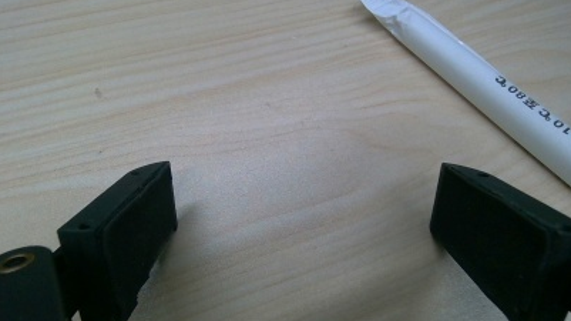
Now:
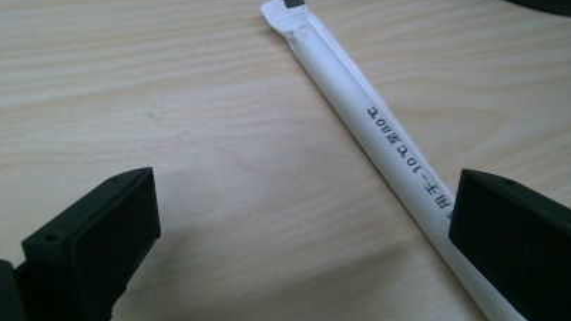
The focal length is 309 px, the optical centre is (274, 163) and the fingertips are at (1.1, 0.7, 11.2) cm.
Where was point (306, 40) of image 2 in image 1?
[412, 21]
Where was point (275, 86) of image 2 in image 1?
[384, 69]
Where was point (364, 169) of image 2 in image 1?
[497, 139]
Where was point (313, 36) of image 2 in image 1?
[418, 17]
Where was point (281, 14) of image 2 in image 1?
[378, 2]
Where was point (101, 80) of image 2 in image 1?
[213, 76]
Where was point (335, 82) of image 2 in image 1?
[449, 57]
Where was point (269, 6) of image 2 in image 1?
out of view
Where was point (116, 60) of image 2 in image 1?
[223, 58]
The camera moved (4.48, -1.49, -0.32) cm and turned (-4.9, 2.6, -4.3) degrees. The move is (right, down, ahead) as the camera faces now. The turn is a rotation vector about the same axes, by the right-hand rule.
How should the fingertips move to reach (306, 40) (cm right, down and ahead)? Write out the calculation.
In image 1: (412, 21)
Lens distortion: small
With the camera's turn undone = (412, 21) rotated by (4.9, -2.6, 4.3) degrees = (412, 2)
Parallax in x = 412 − 306 = 106 px
Pixels from centre = 412 − 274 = 138 px
Depth = (focal length × move right − pixels from centre × move ahead) / parallax = (309 × 4.48 − 138 × (-0.32)) / 106 = (1384.32 − (-44.16)) / 106 = 1428.48 / 106 = 13.5 cm
Right of the camera = (x − centre x) × depth / focal length = (306 − 274) × 13.5 / 309 = 1.4 cm
Down from the camera = (y − centre y) × depth / focal length = (40 − 163) × 13.5 / 309 = -5.4 cm
Offset = (right, down, depth) − fingertips = (1.4, -5.4, 13.5) − (1.1, 0.7, 11.2) = (0.3, -6.1, 2.3) cm
Would the fingertips close on that exact spot? no
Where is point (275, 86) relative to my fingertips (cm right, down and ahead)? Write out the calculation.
In image 1: (384, 69)
Lens distortion: small
With the camera's turn undone = (384, 69) rotated by (4.9, -2.6, 4.3) degrees = (379, 49)
Parallax in x = 379 − 275 = 104 px
Pixels from centre = 379 − 274 = 105 px
Depth = (focal length × move right − pixels from centre × move ahead) / parallax = (309 × 4.48 − 105 × (-0.32)) / 104 = (1384.32 − (-33.6)) / 104 = 1417.92 / 104 = 13.6 cm
Right of the camera = (x − centre x) × depth / focal length = (275 − 274) × 13.6 / 309 = 0.0 cm
Down from the camera = (y − centre y) × depth / focal length = (86 − 163) × 13.6 / 309 = -3.4 cm
Offset = (right, down, depth) − fingertips = (0.0, -3.4, 13.6) − (1.1, 0.7, 11.2) = (-1.1, -4.1, 2.4) cm
Would the fingertips close on that exact spot? no
